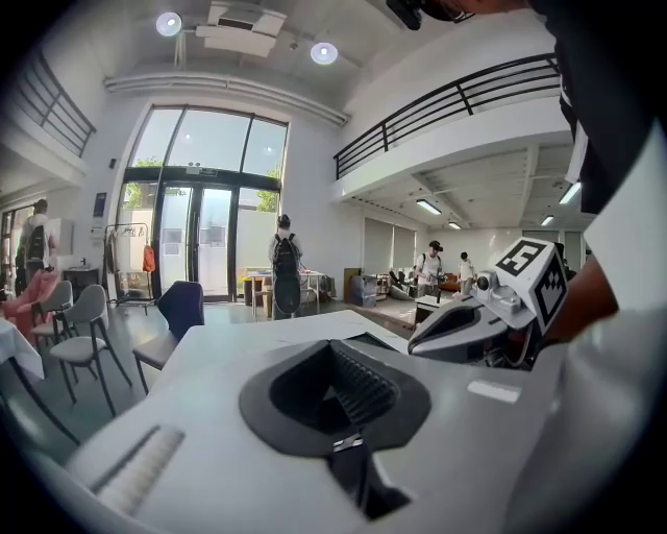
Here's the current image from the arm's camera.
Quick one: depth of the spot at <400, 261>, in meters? about 5.621 meters
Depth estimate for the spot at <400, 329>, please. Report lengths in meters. about 2.506 meters
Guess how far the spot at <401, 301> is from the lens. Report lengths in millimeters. about 4458 millimeters
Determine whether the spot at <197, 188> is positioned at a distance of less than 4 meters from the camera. yes
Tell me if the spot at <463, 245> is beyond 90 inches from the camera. yes
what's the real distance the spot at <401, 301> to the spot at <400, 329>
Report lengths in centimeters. about 217.0 centimeters
